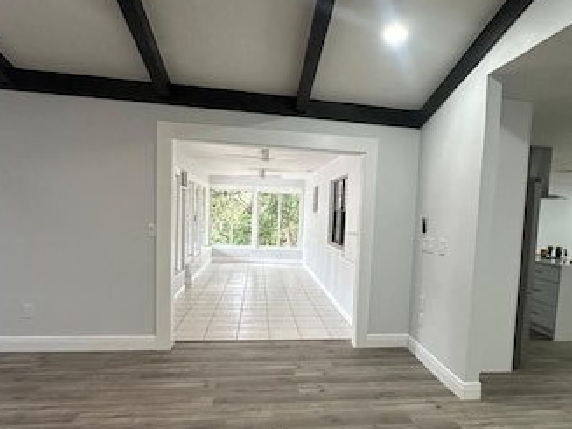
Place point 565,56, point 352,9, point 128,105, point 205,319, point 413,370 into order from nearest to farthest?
point 565,56, point 352,9, point 413,370, point 128,105, point 205,319

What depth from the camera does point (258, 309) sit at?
6.75m

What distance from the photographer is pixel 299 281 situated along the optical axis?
373 inches

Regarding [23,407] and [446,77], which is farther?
[446,77]

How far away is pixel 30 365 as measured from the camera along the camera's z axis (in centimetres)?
431

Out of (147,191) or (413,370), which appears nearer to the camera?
(413,370)

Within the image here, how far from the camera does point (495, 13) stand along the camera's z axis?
10.5 feet

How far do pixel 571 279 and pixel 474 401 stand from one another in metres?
2.79

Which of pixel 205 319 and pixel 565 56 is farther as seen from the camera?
pixel 205 319

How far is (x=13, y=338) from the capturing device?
15.5ft

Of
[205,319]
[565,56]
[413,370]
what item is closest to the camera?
[565,56]

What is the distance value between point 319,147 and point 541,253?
3606 millimetres

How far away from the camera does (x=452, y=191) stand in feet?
12.9

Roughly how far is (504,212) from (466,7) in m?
1.74

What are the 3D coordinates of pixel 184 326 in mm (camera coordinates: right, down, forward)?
(-1200, 1412, 5736)

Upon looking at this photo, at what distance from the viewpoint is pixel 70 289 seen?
477 cm

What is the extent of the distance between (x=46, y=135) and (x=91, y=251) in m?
1.15

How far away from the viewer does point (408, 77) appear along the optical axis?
4.23 metres

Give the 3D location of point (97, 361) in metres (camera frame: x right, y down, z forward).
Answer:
(-1.71, 1.39, 4.41)

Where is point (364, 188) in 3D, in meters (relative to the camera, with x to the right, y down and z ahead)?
(0.88, -0.27, 4.85)

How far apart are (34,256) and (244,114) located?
8.03 ft

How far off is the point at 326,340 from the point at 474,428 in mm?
2393

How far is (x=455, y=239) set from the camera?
12.4 ft
